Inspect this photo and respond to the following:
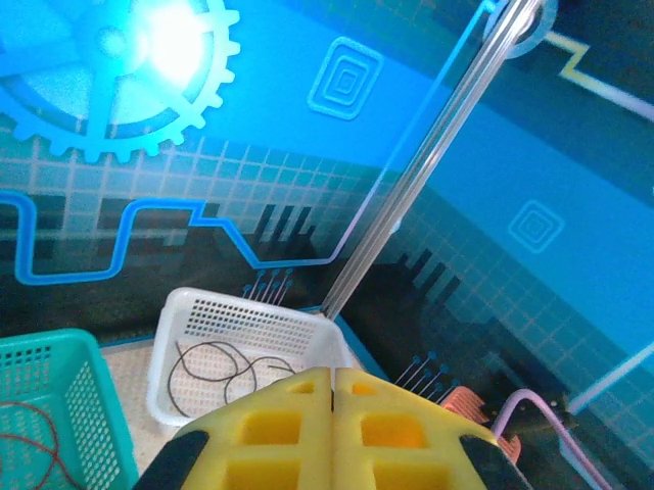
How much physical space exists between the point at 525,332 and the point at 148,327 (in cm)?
69.2

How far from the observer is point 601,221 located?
2.041 feet

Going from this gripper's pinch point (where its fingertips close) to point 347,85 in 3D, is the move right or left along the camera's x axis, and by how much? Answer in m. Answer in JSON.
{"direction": "right", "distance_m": 0.032}

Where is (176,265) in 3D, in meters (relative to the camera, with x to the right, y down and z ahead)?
(-0.257, 0.037, 0.678)

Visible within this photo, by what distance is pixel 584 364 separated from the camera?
2.123 ft

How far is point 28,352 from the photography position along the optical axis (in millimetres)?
526

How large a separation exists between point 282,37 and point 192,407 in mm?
581

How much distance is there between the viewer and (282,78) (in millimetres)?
554

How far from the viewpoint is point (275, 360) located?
808 mm

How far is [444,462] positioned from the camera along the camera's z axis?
5.7 cm

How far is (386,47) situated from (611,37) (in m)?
0.34

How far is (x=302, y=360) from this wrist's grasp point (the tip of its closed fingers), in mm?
773

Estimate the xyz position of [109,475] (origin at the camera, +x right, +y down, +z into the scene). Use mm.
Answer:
(-261, 277, 472)

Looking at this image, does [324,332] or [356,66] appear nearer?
[356,66]

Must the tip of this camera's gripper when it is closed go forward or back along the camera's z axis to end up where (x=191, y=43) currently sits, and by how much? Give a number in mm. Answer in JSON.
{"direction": "forward", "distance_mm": 365}

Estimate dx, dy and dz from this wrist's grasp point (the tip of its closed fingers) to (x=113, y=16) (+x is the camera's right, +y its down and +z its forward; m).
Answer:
(-0.219, -0.267, 0.308)

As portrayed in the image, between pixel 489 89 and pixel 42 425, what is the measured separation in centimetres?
90.4

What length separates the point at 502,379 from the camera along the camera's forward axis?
74.7 cm

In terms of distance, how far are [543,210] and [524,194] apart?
43mm

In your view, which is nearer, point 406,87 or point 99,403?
point 99,403

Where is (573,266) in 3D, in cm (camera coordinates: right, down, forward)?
(40.9, 3.7, 65.3)

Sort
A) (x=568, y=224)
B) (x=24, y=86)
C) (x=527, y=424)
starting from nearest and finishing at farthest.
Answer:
1. (x=24, y=86)
2. (x=527, y=424)
3. (x=568, y=224)

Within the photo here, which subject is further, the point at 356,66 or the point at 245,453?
the point at 356,66

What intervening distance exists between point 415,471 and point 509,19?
2.681 feet

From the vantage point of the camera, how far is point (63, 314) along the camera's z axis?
609 mm

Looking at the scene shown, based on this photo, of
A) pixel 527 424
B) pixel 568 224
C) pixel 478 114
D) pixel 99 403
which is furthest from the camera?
pixel 478 114

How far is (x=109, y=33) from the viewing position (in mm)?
408
